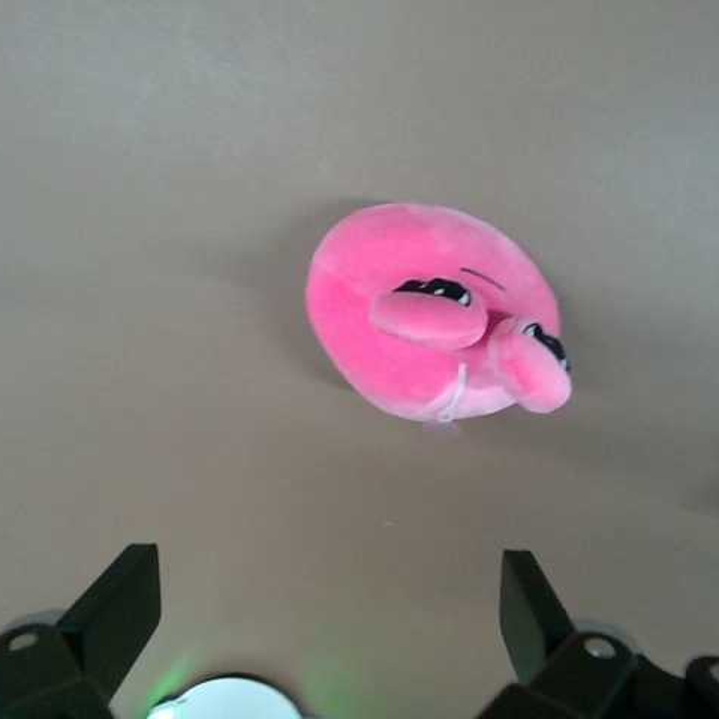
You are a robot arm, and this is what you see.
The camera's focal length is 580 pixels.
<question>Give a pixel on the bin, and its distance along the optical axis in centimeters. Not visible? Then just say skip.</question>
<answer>skip</answer>
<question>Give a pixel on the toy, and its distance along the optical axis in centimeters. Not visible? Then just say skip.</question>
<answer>(436, 316), 30.6 cm</answer>
